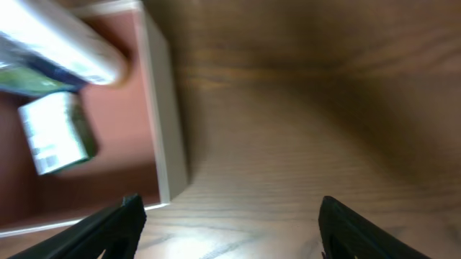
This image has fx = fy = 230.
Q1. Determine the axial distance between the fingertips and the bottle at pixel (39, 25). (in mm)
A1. About 99 millimetres.

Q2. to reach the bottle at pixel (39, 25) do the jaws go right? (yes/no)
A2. No.

